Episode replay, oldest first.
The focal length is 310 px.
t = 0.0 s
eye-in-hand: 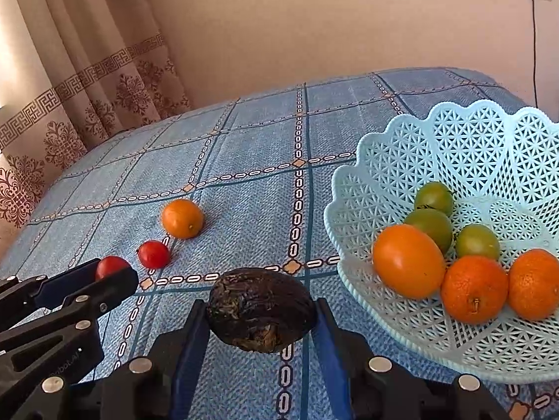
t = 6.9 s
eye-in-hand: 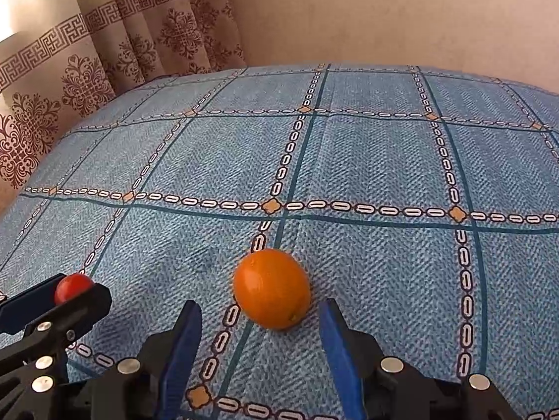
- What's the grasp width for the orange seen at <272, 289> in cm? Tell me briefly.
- Side to side, the width of the orange seen at <272, 289> is about 4.3 centimeters.
